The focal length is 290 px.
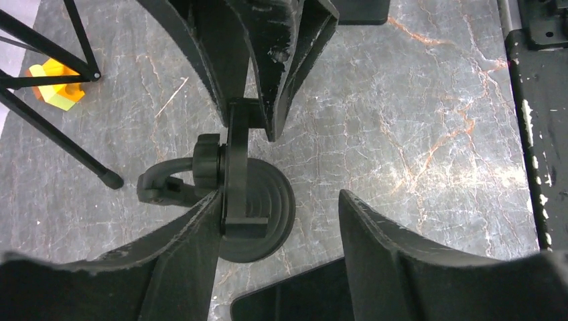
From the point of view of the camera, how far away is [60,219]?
15.15 inches

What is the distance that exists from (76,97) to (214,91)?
39.6cm

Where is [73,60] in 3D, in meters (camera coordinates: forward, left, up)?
(0.382, 0.287, 0.135)

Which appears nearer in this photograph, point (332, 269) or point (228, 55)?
point (228, 55)

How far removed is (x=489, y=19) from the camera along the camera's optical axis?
30.3 cm

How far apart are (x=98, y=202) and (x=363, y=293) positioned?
0.386 m

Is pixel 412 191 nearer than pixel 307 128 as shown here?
Yes

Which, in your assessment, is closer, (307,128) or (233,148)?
(233,148)

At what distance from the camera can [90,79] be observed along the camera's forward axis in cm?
41.4

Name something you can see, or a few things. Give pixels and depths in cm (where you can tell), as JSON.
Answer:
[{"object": "worktop", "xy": [415, 134], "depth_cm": 29.4}, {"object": "block", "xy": [57, 90]}]

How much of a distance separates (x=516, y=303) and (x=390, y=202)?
253 millimetres

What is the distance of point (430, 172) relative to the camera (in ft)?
0.922

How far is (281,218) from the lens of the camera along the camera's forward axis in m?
0.297

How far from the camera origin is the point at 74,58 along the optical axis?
38.5 cm

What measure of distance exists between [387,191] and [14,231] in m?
0.498

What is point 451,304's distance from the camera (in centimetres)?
5.6

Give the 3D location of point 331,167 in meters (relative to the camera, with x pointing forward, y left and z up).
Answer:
(0.308, -0.046, -0.006)

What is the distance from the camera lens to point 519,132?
10.63 inches
